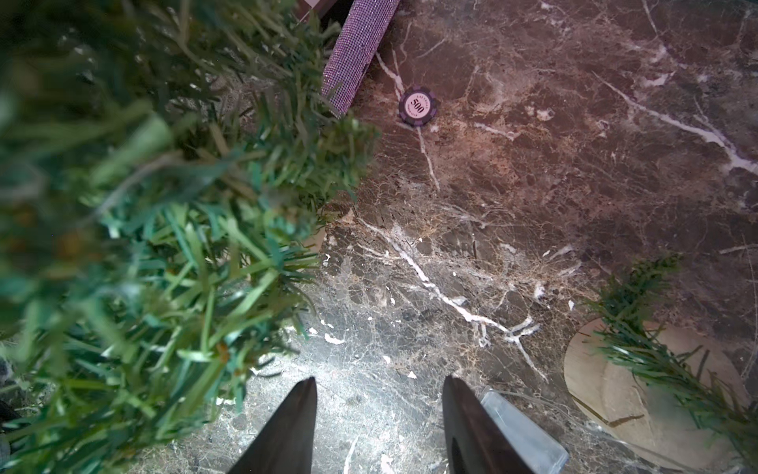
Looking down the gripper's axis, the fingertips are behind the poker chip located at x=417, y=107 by 25.1 centimeters.
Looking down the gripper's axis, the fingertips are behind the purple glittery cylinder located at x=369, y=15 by 27.3 centimeters.
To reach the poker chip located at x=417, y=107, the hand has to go right.
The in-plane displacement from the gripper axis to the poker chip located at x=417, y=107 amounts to 4.2 centimeters right and 8.3 centimeters up.
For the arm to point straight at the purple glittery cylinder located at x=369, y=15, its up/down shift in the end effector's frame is 16.1 centimeters up.
